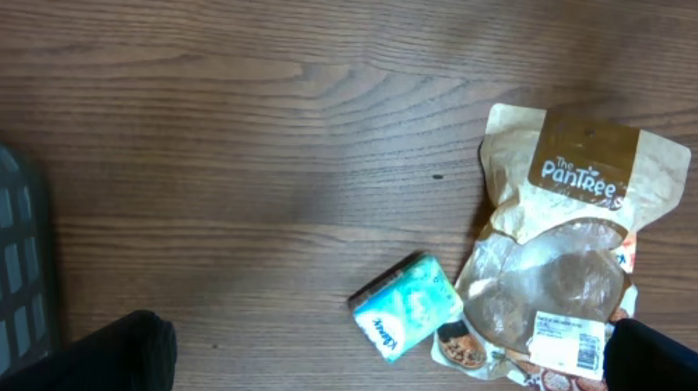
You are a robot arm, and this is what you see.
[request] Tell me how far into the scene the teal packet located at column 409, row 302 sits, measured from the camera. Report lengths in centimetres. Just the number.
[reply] 34.2
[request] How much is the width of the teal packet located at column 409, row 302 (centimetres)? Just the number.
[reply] 7.4
